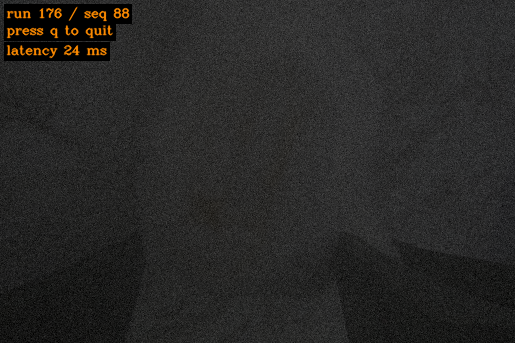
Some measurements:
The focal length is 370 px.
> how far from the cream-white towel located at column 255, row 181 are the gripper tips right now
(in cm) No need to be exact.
4 centimeters
